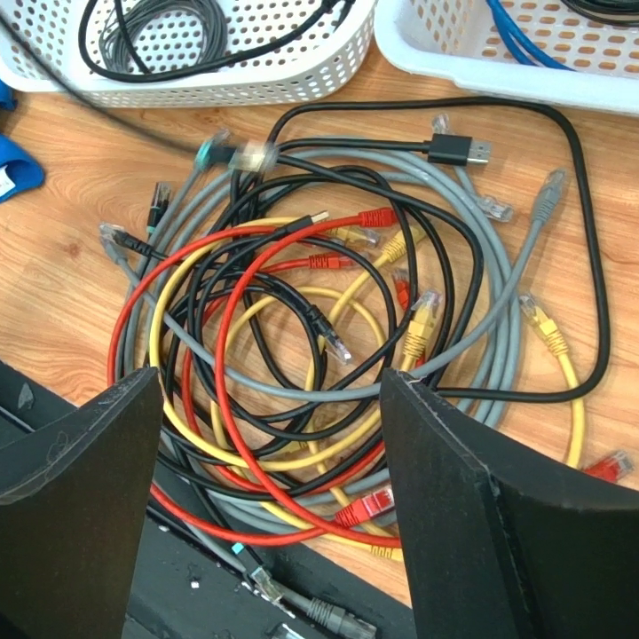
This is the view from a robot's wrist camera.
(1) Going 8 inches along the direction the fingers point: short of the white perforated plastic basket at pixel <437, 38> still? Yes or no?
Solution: yes
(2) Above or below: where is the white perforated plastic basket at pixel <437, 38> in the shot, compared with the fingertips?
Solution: above
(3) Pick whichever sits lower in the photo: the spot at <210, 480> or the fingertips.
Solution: the spot at <210, 480>
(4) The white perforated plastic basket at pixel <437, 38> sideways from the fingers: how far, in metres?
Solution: right by 0.12 metres
